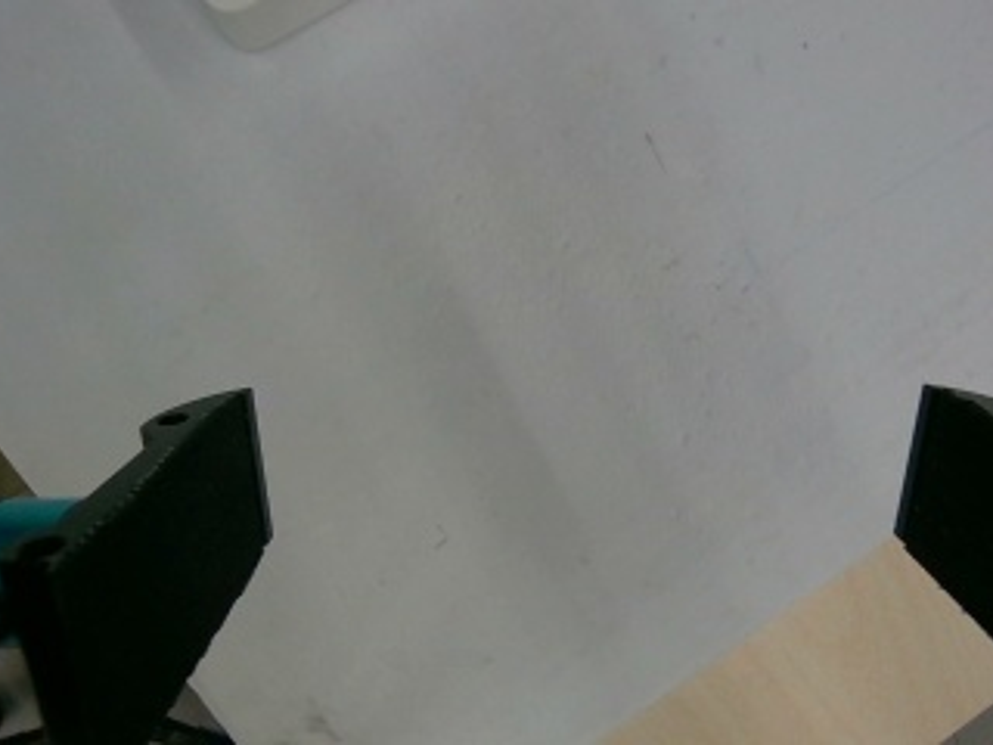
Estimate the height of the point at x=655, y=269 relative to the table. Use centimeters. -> 0.0
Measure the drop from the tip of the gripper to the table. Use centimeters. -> 12.4
